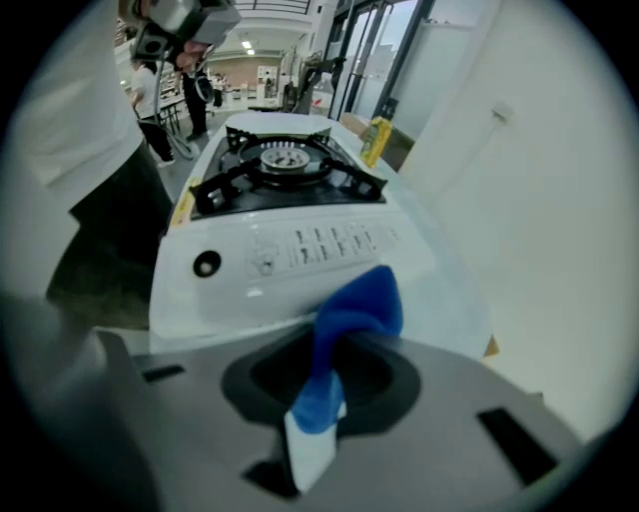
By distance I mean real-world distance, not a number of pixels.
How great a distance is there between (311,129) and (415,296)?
666 mm

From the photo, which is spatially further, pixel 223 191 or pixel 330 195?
pixel 330 195

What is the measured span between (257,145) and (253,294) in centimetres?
22.0

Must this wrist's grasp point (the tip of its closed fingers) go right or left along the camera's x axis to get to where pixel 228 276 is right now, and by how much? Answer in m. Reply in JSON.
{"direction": "left", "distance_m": 0.056}

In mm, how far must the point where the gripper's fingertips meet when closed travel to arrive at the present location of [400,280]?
77

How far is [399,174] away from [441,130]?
42.8cm

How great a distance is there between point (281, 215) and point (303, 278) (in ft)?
0.194

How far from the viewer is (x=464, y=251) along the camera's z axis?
680mm

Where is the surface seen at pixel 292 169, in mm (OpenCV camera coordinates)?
(-40, -100, 170)

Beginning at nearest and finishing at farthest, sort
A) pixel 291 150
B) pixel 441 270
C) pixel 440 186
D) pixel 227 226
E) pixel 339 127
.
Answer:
pixel 227 226 < pixel 291 150 < pixel 441 270 < pixel 339 127 < pixel 440 186

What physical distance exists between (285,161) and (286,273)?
0.553 ft

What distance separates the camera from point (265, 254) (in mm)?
101

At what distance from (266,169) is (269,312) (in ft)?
0.536

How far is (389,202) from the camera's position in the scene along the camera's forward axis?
0.169 meters

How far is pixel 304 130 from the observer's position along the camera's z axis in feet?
1.609

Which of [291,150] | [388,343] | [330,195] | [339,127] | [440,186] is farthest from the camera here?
[440,186]

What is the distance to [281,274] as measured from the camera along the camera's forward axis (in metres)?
0.096

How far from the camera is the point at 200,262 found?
8.7 centimetres

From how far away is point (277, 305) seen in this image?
86 mm

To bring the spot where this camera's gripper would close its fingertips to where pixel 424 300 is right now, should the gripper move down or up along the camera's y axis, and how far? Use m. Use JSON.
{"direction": "down", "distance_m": 0.025}

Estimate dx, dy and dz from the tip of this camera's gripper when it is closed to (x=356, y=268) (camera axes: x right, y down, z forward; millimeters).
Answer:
(31, -40, 4)

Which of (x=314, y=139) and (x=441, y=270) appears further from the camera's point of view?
(x=441, y=270)

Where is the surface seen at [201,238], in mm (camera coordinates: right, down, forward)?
(-95, -10, 96)

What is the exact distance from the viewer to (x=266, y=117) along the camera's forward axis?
537 mm

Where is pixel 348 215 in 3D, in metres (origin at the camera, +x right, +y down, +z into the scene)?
(0.023, -0.034, 0.140)

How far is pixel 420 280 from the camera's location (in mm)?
223

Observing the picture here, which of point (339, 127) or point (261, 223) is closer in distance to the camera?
point (261, 223)
